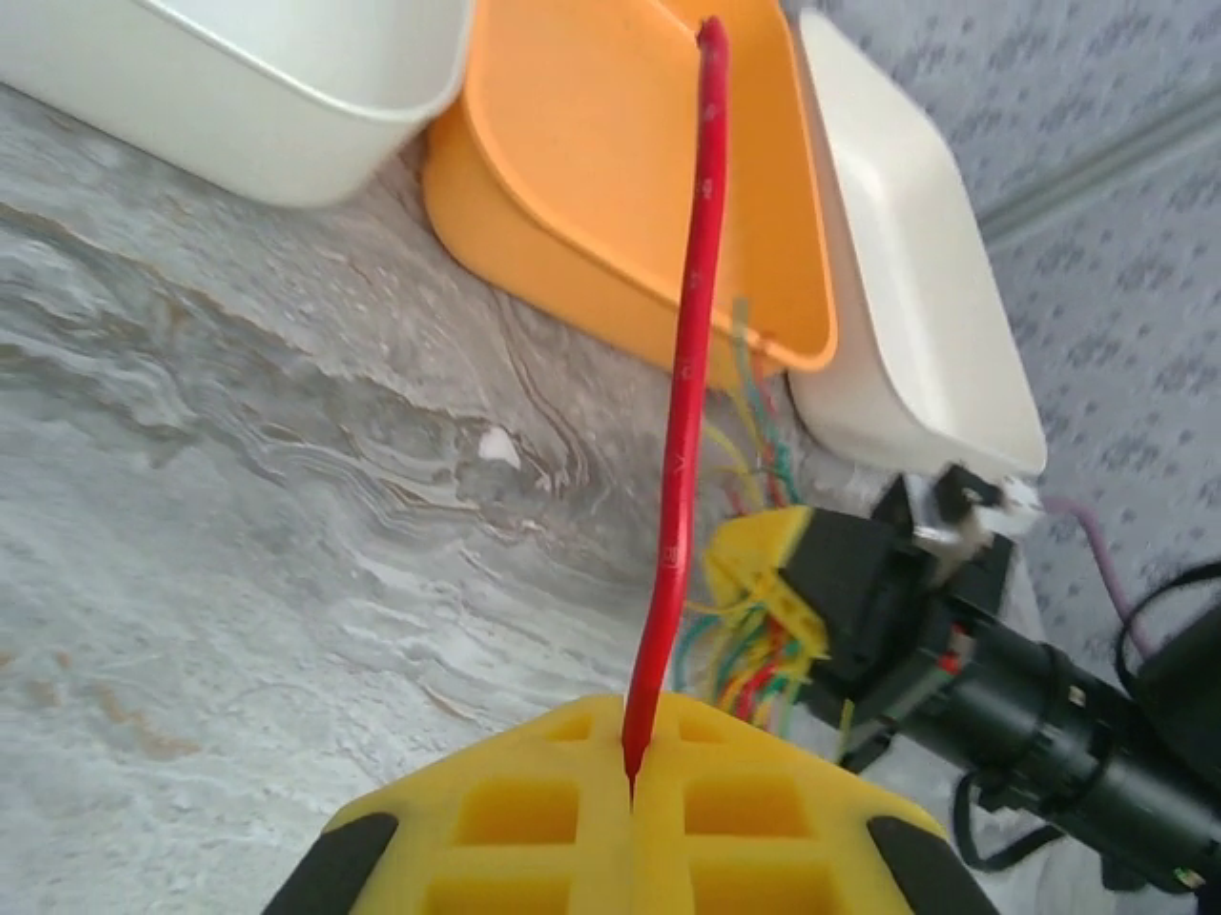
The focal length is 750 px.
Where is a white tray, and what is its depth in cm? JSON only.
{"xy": [281, 100], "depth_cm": 23.4}
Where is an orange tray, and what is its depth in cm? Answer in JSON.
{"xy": [561, 157], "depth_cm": 42.6}
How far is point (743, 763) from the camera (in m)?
0.073
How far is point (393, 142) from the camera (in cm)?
27.0
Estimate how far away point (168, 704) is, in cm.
21.9
